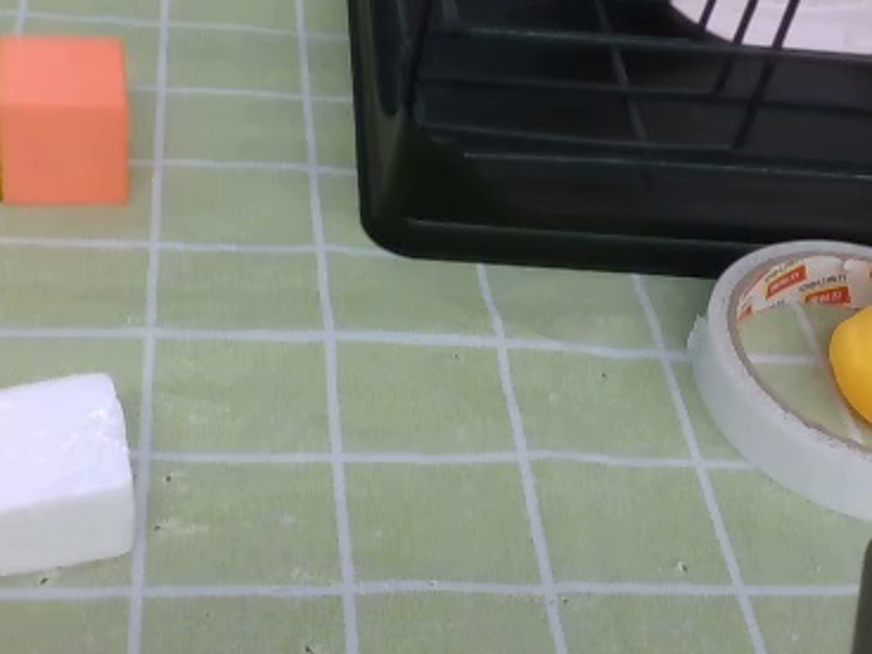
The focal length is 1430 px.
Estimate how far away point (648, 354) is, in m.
0.42
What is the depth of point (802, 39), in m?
0.50
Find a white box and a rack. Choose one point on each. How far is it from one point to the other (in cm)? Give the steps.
White box: pixel (50, 456), depth ~ 32.1 cm
Rack: pixel (550, 122), depth ~ 45.4 cm
Difference across the image ~ 15.3 cm
Depth difference = 45.4 - 32.1 = 13.3 cm
Straight-line distance = sqrt(difference across the image**2 + depth difference**2) = sqrt(15.3**2 + 13.3**2) = 20.3 cm
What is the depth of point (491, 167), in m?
0.42
